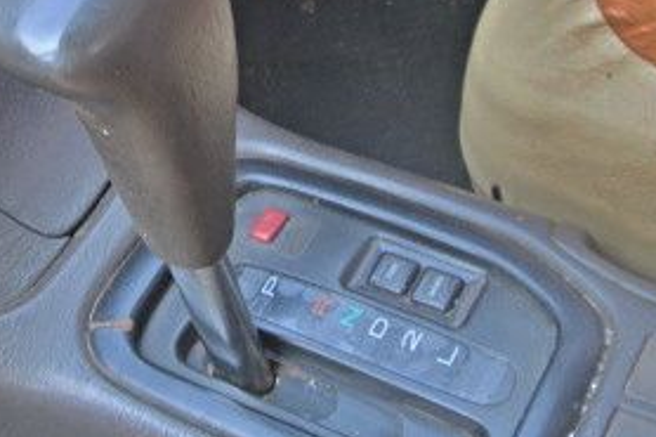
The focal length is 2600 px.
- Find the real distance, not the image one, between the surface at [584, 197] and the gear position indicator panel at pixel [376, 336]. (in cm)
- About 14.1 centimeters, straight-line.
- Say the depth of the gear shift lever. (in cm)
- Approximately 81.8 centimeters.
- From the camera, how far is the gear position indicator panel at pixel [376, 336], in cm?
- Estimated at 102.7 centimeters.
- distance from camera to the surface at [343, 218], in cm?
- Approximately 107.0 centimeters.
